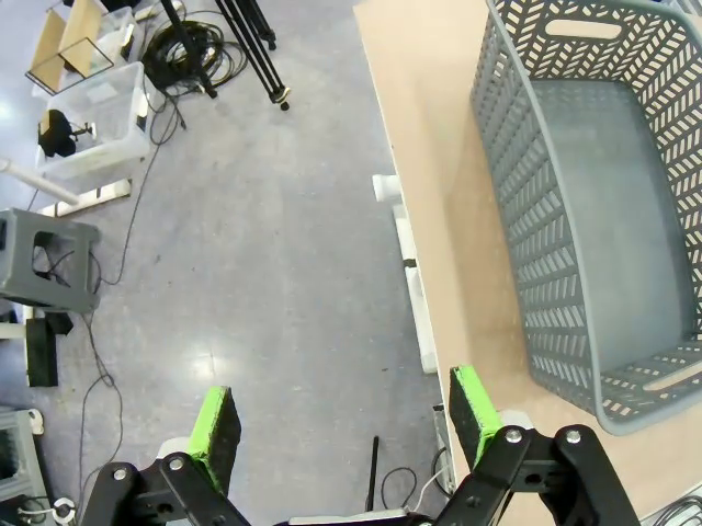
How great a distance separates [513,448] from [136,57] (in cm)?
195.0

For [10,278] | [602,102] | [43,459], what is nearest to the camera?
[602,102]

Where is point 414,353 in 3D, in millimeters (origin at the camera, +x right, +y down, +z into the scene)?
(192, 258, 1147)

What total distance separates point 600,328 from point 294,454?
106.2 centimetres

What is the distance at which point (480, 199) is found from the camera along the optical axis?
323mm

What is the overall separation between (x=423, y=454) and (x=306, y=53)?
56.86 inches

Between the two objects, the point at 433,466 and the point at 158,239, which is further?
the point at 158,239

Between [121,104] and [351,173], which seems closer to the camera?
[351,173]

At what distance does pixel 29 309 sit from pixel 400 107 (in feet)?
5.610

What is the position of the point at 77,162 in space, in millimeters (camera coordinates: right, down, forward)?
(-1078, -411, 1277)

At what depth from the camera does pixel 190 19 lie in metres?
1.449

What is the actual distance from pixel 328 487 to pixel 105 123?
163.8 cm

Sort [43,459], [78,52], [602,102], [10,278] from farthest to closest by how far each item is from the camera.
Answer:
[43,459] > [78,52] > [10,278] > [602,102]

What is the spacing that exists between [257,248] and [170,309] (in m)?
0.370

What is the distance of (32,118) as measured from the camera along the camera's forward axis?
1.560 m

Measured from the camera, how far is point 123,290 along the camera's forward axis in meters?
1.272

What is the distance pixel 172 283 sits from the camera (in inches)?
49.44

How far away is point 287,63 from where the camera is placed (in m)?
1.341

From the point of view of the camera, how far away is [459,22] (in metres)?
0.353

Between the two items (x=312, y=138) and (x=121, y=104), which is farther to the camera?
(x=121, y=104)

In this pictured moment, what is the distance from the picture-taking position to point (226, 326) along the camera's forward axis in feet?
3.984

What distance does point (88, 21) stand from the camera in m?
1.208

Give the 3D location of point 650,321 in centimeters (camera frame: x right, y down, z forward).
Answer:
(28.0, 5.1, 29.1)
